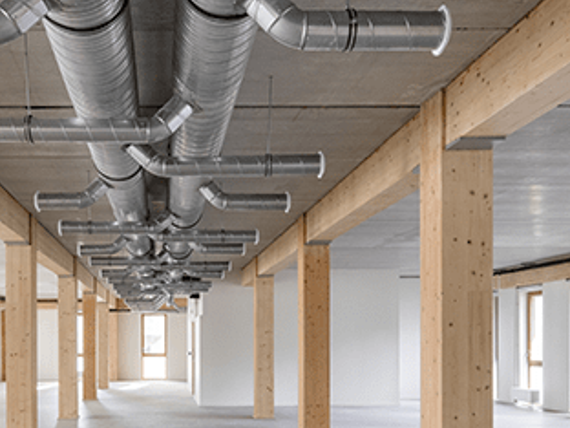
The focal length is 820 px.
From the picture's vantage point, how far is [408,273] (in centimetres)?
2083

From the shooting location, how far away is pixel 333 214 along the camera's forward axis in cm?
938

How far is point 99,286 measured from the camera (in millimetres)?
21225

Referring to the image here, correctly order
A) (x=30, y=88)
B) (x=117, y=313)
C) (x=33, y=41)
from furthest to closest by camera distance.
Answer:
1. (x=117, y=313)
2. (x=30, y=88)
3. (x=33, y=41)

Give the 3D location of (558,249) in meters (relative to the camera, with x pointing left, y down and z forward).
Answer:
(-5.03, 0.68, 16.45)

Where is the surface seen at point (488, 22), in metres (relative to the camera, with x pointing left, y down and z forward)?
(-1.05, -1.00, 4.61)

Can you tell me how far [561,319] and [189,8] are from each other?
54.0 ft

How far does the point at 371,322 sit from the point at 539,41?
48.2ft

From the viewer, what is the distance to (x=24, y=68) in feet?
16.0

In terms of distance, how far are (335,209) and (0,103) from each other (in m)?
4.57

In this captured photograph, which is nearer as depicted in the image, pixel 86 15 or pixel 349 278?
pixel 86 15

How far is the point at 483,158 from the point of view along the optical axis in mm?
5738

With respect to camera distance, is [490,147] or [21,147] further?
[21,147]

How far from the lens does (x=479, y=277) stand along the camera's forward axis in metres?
5.67

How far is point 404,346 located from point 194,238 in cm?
1331

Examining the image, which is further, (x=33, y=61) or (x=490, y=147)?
(x=490, y=147)

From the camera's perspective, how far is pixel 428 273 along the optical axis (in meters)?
5.91

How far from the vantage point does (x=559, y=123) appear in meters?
6.72

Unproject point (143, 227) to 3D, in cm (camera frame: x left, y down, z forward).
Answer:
(139, 13, 795)

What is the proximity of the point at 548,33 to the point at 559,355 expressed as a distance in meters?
15.4

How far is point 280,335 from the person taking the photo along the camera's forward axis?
723 inches

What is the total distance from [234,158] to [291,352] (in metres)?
13.2

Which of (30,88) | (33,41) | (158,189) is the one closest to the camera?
(33,41)
